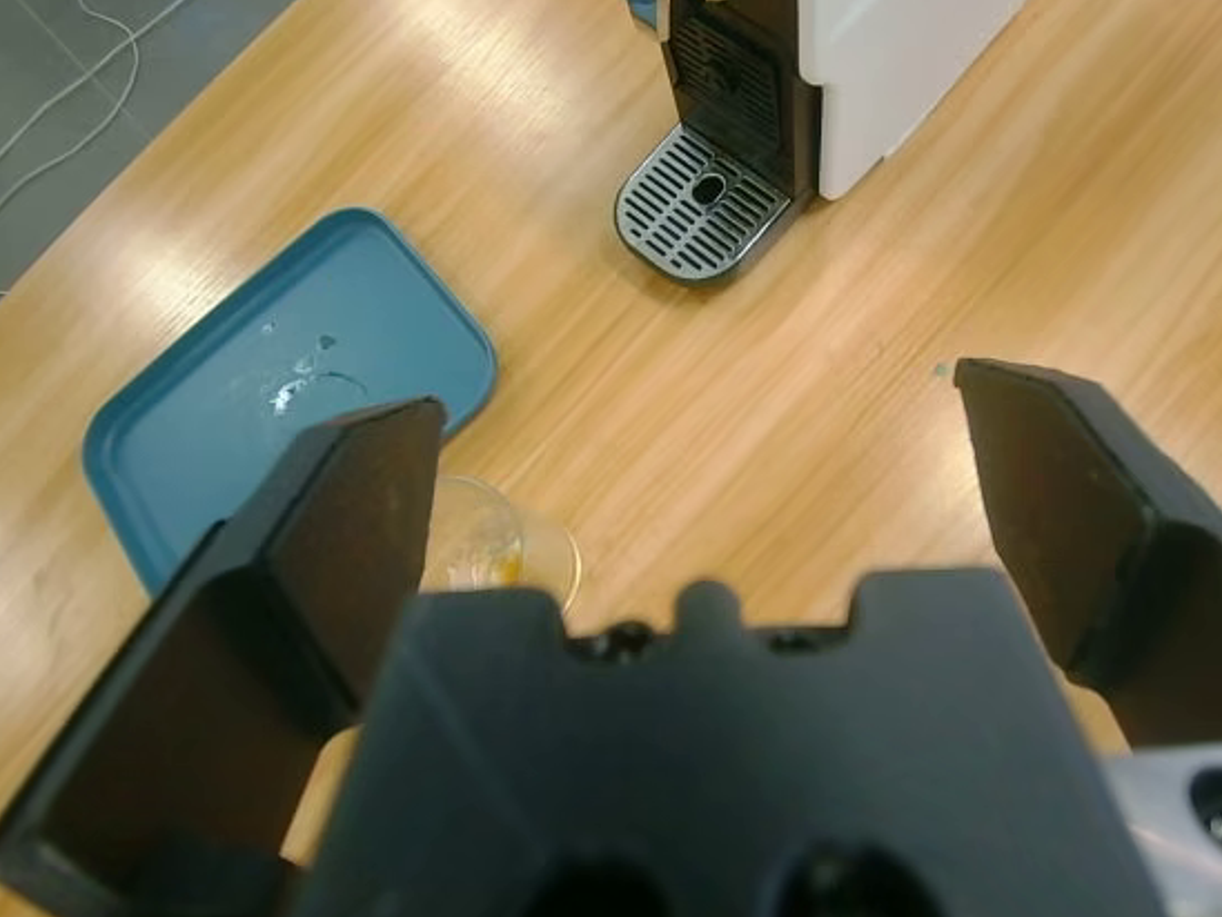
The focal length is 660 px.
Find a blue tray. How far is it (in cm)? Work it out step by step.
Pixel: (268, 388)
Endpoints: (91, 487), (451, 291)
Span in pixels = sqrt((451 - 91)^2 + (487 - 291)^2) = 410 px
Actual span ≈ 25.0 cm
Depth = focal length * actual span / span in pixels = 660 * 25.0 / 410 = 40.2 cm
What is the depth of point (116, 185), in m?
0.455
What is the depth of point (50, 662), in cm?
38.1
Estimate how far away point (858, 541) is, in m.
0.334
